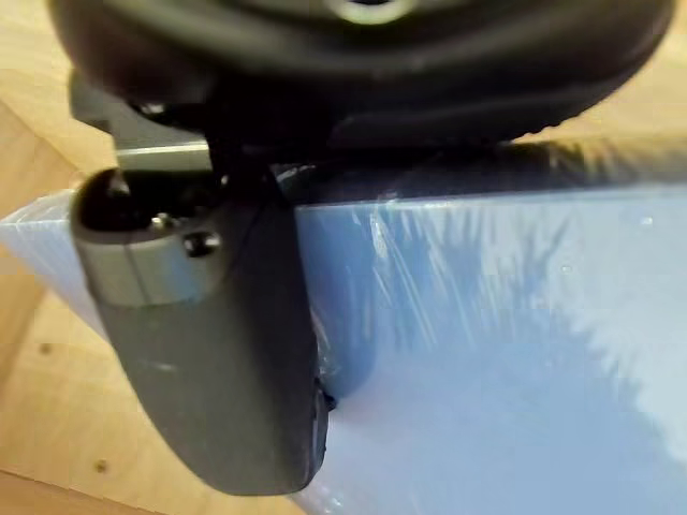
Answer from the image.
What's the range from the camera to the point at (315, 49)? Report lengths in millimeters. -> About 40 millimetres.
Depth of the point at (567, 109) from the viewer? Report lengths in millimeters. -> About 50 millimetres.
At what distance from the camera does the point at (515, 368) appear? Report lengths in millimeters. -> About 68 millimetres.
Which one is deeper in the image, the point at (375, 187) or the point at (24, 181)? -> The point at (24, 181).
